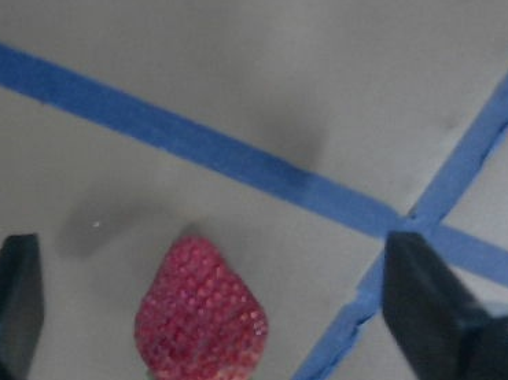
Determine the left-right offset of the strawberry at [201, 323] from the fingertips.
0.3 cm left
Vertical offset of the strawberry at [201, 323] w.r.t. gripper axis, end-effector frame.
0.7 cm down
